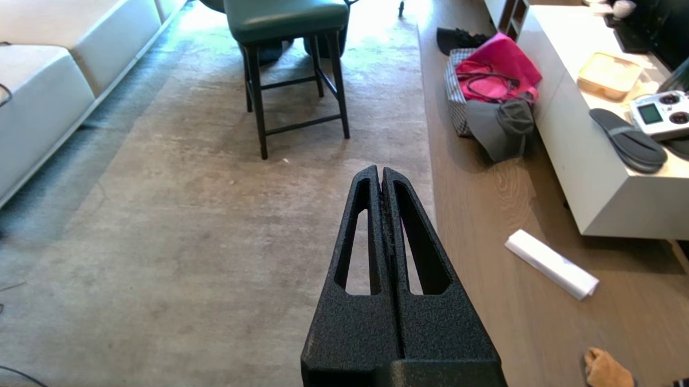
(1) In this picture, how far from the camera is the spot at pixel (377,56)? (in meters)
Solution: around 2.26 m
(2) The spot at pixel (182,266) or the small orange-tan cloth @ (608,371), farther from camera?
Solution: the spot at pixel (182,266)
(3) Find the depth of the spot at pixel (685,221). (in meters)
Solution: around 1.17 m
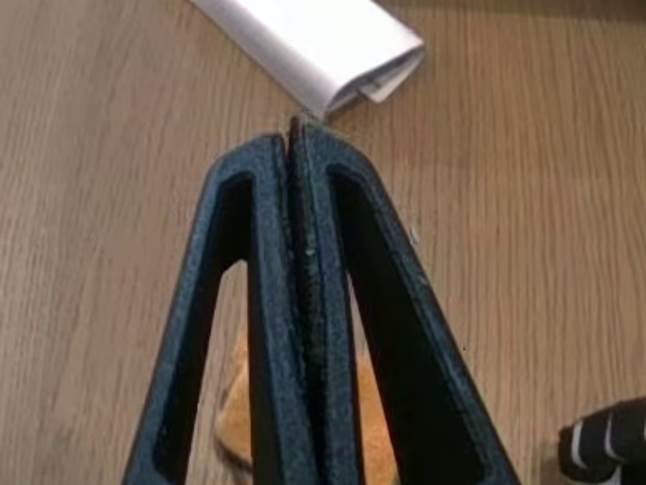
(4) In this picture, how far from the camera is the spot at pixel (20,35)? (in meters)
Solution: around 0.86 m
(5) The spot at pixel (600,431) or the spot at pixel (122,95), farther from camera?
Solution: the spot at pixel (122,95)
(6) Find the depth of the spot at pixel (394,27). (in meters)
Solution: around 0.87 m
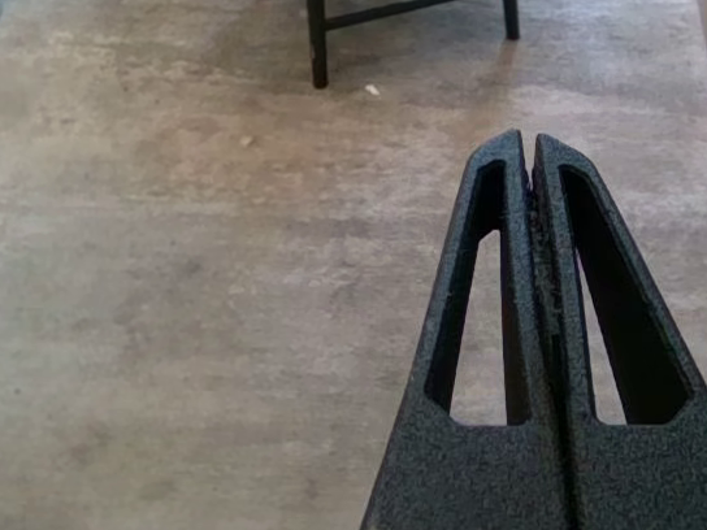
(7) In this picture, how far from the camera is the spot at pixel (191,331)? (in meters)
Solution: around 1.29 m
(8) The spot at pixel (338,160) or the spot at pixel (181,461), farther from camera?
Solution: the spot at pixel (338,160)
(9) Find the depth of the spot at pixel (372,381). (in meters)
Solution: around 1.21 m
